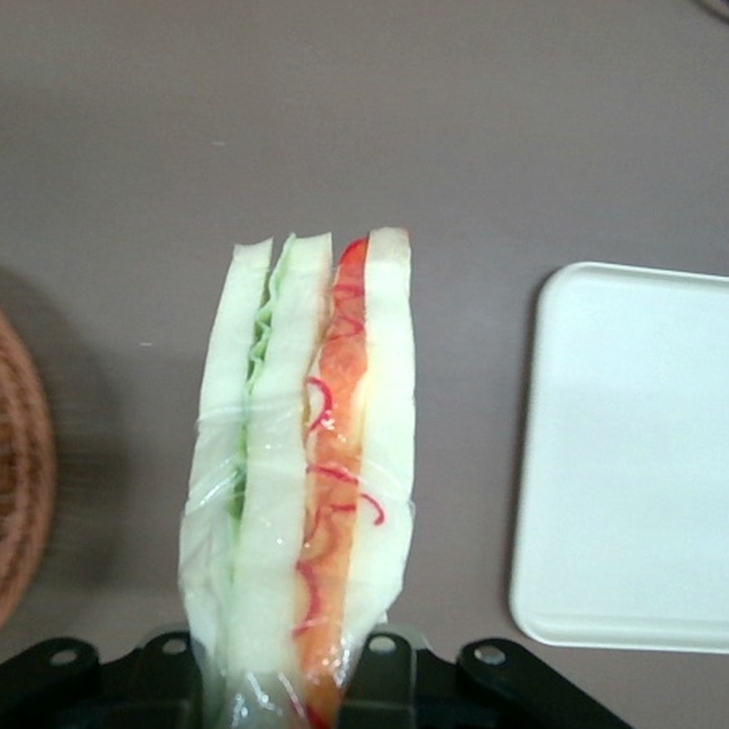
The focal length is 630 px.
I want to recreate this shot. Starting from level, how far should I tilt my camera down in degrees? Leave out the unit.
83
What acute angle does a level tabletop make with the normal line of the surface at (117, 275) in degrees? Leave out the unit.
90
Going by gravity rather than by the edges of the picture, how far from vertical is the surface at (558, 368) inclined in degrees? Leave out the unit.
89
